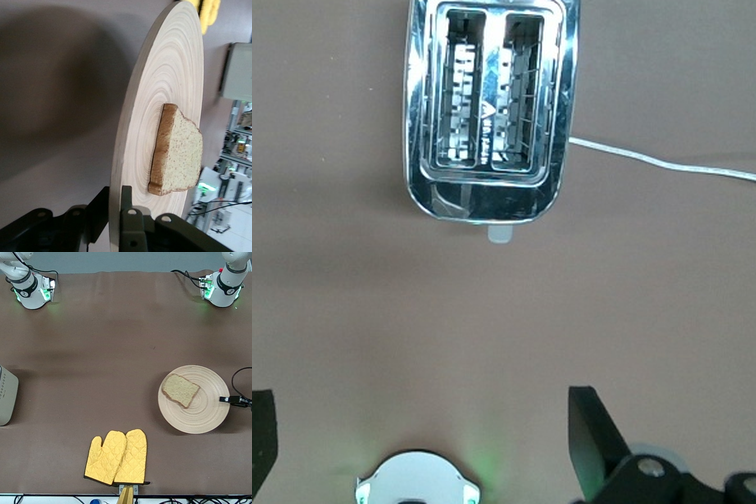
left-right and up-down from the tool axis to the toaster at (489, 118) (mm):
right 46 and up 115
the toaster at (489, 118) offset from the gripper tips along pointing direction (mm):
309
